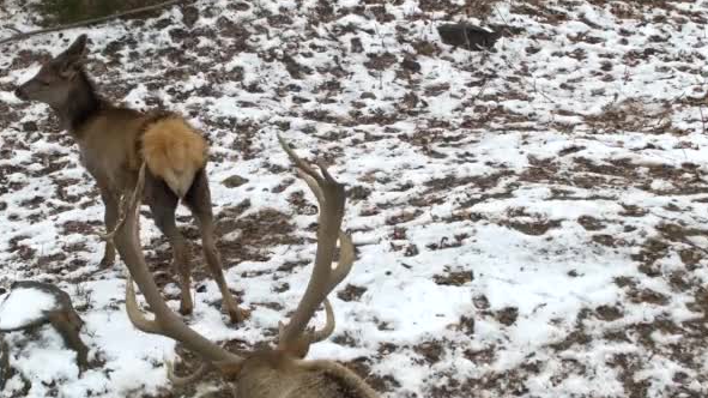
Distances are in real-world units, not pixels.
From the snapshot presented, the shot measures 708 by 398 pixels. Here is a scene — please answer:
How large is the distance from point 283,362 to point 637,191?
15.7 ft

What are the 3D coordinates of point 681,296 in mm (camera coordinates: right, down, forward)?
(2423, 723, 5618)

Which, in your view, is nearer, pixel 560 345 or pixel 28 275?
pixel 560 345

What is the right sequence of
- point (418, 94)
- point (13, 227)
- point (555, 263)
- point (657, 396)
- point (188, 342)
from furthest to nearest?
point (418, 94)
point (13, 227)
point (555, 263)
point (657, 396)
point (188, 342)

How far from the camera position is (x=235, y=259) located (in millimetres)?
6787

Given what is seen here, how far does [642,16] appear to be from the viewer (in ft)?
38.9

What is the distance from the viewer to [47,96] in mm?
7098

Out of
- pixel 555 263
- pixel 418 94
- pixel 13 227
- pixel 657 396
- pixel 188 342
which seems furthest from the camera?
pixel 418 94

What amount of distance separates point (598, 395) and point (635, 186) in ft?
9.90

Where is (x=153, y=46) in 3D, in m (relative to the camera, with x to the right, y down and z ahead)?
(-2.83, -2.16, 10.74)

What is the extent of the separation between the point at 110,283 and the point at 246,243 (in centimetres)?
128

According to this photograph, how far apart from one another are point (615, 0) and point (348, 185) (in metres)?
6.80

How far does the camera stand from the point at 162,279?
6511 mm

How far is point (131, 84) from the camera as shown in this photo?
10.1 m

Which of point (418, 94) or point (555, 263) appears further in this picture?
point (418, 94)

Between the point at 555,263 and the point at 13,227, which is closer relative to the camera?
the point at 555,263

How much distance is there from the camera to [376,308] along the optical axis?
226 inches

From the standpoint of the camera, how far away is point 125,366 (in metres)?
5.14

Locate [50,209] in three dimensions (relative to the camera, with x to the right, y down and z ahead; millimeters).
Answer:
(-3190, 107, 8000)

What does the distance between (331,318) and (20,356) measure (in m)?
2.40

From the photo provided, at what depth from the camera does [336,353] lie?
528cm

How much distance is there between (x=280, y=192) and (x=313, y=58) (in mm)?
3433

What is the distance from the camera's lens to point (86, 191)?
27.2 ft
